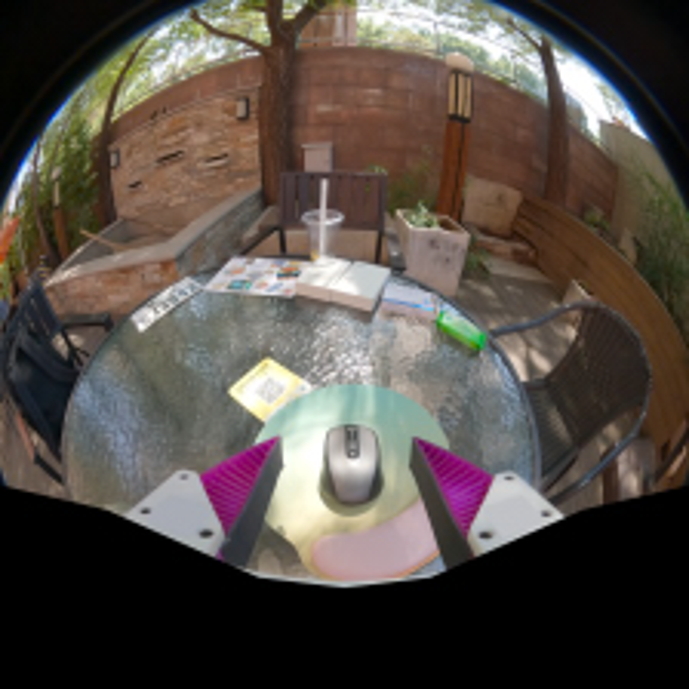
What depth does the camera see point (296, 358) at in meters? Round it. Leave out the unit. 0.4
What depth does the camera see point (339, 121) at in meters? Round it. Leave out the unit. 2.3
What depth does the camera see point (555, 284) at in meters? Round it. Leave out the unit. 2.2
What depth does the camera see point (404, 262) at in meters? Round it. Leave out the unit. 0.8
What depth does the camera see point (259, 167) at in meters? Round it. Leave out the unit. 2.5
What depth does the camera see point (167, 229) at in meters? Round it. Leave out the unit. 2.9
